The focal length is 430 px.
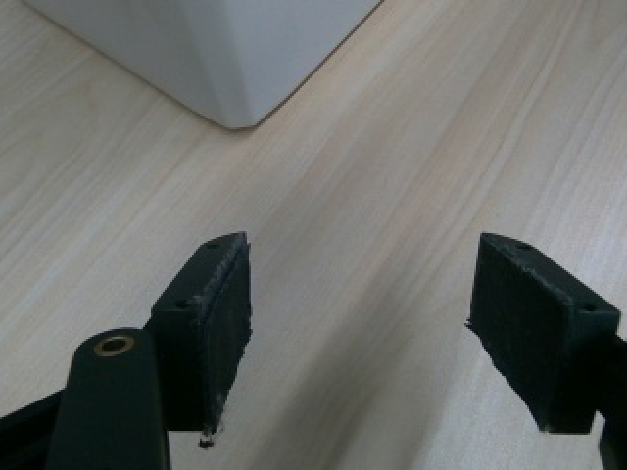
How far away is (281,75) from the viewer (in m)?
0.166

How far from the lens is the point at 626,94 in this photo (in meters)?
0.183

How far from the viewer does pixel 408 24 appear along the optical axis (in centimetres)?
20.0

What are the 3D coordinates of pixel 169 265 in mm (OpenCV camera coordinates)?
(-54, 11, 161)

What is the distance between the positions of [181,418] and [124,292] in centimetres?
9.7

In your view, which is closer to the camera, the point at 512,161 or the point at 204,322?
the point at 204,322

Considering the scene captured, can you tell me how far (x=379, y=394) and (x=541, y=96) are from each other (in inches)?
5.71

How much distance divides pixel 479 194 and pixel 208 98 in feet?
0.364

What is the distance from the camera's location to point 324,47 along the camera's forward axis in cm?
18.1

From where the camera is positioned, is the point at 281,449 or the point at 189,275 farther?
the point at 281,449

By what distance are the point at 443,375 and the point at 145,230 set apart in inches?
4.80

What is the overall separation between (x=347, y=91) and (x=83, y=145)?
115 millimetres

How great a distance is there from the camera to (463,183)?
0.169 m

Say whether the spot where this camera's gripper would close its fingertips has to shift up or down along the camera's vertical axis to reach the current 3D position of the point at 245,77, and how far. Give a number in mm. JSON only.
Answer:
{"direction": "up", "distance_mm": 63}

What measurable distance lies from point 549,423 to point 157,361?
0.223 feet

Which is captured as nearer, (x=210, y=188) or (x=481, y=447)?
(x=481, y=447)

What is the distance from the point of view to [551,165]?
17.1 centimetres

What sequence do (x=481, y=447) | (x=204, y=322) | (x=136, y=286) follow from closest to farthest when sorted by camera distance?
(x=204, y=322) → (x=481, y=447) → (x=136, y=286)

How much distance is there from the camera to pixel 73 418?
5.4 centimetres

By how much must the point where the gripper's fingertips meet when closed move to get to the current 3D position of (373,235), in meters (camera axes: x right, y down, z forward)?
(0.010, -0.007, 0.049)

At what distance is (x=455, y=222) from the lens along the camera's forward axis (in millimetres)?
163

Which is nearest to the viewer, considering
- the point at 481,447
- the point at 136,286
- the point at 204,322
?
the point at 204,322

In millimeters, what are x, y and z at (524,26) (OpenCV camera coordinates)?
(101, -100, 199)

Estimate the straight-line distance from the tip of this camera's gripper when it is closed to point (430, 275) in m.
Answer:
0.053

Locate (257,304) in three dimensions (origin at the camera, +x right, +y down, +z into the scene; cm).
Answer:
(-2.0, 2.5, 15.4)

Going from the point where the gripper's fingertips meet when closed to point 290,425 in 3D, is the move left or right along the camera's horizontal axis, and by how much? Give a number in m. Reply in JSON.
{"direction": "left", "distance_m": 0.020}

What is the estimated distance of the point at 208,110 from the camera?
0.169 meters
